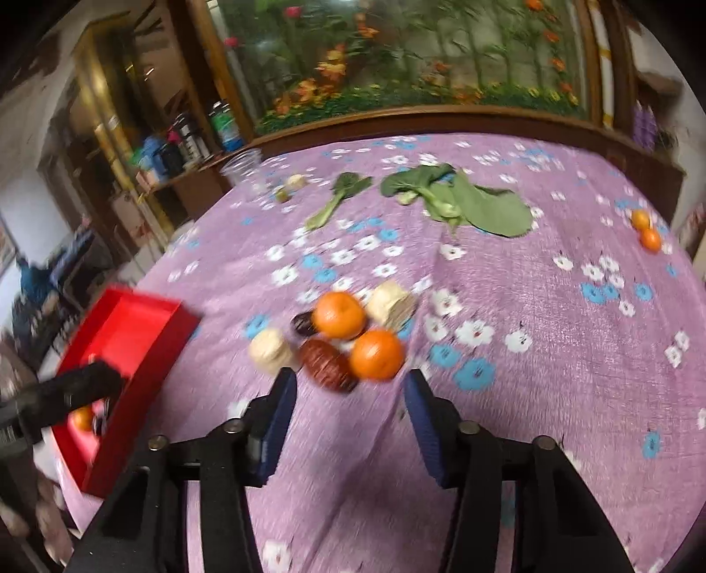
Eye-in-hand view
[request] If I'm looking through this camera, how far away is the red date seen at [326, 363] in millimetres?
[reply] 169 mm
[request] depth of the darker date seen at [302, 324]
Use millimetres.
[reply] 206 mm
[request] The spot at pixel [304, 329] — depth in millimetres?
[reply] 207 mm
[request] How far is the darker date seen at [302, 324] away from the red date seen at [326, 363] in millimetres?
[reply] 49 mm
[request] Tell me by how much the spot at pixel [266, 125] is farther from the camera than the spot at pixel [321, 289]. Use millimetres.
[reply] 942 mm
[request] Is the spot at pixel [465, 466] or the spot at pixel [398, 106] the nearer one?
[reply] the spot at pixel [465, 466]
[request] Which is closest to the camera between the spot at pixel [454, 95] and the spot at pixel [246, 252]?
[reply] the spot at pixel [246, 252]
